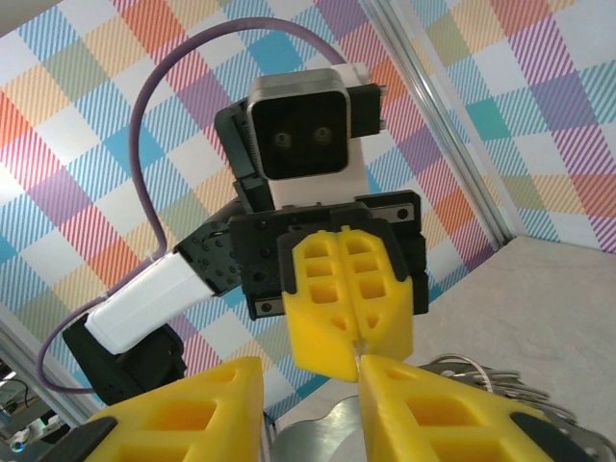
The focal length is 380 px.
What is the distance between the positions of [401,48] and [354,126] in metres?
0.760

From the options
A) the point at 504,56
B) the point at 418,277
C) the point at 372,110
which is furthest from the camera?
the point at 504,56

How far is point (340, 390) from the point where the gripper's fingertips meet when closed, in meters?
0.766

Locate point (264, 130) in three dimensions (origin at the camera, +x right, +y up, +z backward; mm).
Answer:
(-17, 44, -162)

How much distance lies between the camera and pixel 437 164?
90.0 cm

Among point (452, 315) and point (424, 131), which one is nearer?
point (452, 315)

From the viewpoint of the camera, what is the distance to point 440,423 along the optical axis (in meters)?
0.072

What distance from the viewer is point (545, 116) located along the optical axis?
0.634 m

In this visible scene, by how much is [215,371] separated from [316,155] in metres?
0.116

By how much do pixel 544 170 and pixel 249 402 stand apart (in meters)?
0.800

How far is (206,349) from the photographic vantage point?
84.2cm

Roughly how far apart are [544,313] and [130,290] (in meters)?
0.660

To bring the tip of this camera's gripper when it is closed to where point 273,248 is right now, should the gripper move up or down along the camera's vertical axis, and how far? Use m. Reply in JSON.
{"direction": "up", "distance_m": 0.027}

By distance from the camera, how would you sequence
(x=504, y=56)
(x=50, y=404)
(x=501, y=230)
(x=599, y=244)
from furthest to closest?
(x=501, y=230), (x=50, y=404), (x=599, y=244), (x=504, y=56)

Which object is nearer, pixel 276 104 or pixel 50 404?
pixel 276 104

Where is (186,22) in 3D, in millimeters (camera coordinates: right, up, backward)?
(-234, 419, -749)

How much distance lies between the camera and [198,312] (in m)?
0.826

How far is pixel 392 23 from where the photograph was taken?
80.7 centimetres

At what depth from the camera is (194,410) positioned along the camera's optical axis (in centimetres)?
7.2

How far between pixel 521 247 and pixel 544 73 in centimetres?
40.5

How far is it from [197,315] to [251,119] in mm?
737

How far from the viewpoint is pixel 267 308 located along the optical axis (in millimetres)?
215

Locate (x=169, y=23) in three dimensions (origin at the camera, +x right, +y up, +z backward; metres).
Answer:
(-0.265, 0.414, -0.743)

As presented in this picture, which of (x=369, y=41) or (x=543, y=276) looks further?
(x=369, y=41)

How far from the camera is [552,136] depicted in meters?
0.643

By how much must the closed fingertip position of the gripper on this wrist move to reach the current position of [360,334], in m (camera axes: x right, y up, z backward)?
(0.018, 0.000, -0.038)

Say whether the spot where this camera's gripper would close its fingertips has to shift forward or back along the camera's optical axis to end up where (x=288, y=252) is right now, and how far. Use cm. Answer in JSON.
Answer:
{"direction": "forward", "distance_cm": 7.2}
